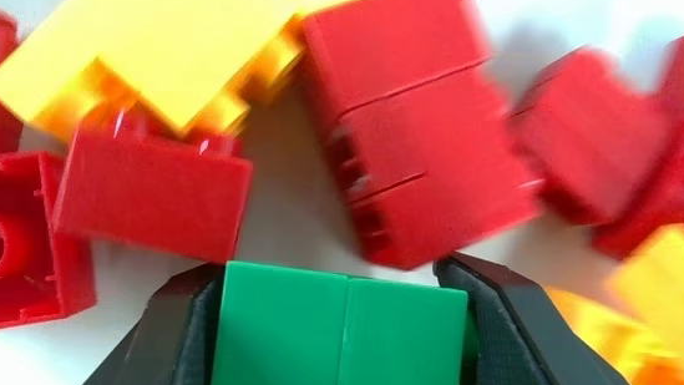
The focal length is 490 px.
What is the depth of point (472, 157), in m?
0.092
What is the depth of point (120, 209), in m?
0.081
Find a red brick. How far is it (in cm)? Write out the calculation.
Position in the image: (150, 193)
Edge pixels: (65, 168), (246, 204)
Size in the image = sqrt((246 - 65)^2 + (204 - 168)^2) = 185 px
Physical size: about 3.0 cm
Depth = focal length * physical size / size in the image = 490 * 3.0 / 185 = 7.9 cm
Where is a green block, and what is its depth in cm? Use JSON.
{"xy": [338, 381], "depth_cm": 7.9}
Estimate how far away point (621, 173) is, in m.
0.106
